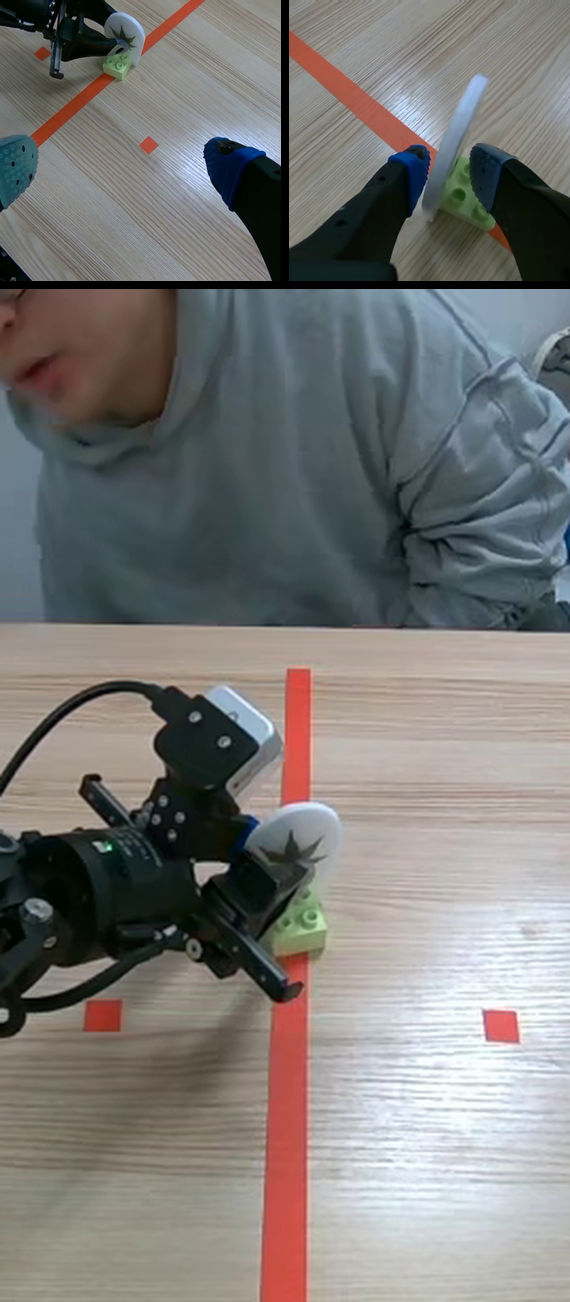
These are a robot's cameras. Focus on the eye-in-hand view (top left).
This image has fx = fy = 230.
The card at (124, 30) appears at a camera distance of 11 in.
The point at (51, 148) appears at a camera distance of 12 in.
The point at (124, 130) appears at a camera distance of 13 in.
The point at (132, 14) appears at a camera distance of 15 in.
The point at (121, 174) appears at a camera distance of 12 in.
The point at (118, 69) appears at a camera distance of 13 in.
